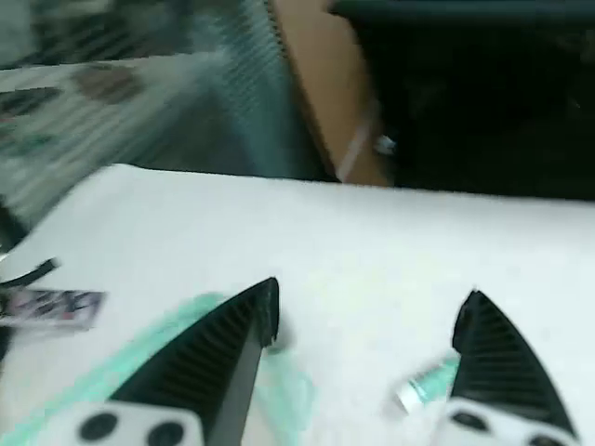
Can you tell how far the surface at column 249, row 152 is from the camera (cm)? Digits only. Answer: 108.9
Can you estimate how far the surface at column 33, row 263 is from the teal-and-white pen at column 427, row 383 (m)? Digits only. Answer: 0.563
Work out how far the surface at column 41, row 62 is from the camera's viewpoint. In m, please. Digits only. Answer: 0.652
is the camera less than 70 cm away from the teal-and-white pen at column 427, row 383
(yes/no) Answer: Yes
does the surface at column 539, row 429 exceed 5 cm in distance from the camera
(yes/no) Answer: Yes
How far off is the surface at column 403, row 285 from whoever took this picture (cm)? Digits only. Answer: 42.7
